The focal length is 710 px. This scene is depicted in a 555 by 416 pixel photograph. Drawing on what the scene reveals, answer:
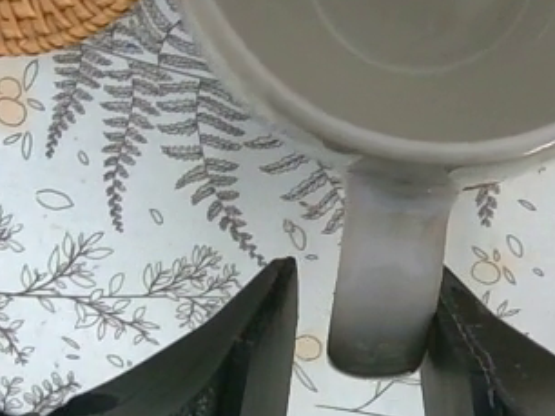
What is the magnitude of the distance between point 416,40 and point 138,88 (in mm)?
80

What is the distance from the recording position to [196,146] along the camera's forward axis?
0.199 m

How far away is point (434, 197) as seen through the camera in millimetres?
108

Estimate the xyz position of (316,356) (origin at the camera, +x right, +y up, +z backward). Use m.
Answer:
(0.012, -0.043, -0.208)

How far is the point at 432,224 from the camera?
0.362 ft

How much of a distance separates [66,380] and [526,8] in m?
0.167

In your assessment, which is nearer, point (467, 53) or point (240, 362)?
point (240, 362)

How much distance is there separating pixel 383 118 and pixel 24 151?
132mm

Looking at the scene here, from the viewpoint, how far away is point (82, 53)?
0.648 ft

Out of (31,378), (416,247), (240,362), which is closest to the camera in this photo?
(240,362)

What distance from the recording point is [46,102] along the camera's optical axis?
202mm

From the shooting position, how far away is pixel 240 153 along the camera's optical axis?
19.7 cm

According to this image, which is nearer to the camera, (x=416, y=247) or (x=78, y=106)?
(x=416, y=247)

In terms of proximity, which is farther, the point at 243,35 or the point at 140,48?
the point at 140,48

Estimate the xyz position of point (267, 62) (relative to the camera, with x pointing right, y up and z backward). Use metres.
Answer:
(-0.001, 0.020, -0.100)

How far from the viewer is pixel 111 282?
0.211m

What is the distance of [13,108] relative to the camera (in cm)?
20.4

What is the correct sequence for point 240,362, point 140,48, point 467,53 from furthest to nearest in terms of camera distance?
point 140,48 → point 467,53 → point 240,362

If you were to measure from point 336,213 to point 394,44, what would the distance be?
57 mm

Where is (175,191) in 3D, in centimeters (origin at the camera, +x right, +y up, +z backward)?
(-2.8, 0.5, -20.2)

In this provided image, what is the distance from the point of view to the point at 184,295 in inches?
8.23

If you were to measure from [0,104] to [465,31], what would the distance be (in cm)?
12.9

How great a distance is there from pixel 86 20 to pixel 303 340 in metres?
0.105
